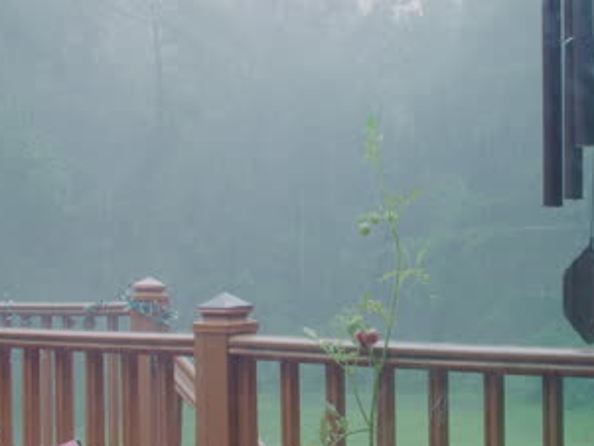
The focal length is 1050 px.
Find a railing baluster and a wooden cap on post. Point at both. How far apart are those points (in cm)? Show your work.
Railing baluster: pixel (2, 423), depth: about 260.9 cm
Wooden cap on post: pixel (225, 316), depth: about 223.3 cm
Gap across the image: about 69.2 cm
Depth gap = 260.9 - 223.3 = 37.6 cm
Total distance = sqrt(gap across the image^2 + depth gap^2) = sqrt(69.2^2 + 37.6^2) = 78.8 cm
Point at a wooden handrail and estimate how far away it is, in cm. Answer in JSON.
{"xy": [458, 356], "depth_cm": 195.7}
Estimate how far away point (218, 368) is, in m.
2.22
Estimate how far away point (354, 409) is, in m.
2.08
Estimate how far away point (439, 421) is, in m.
1.99
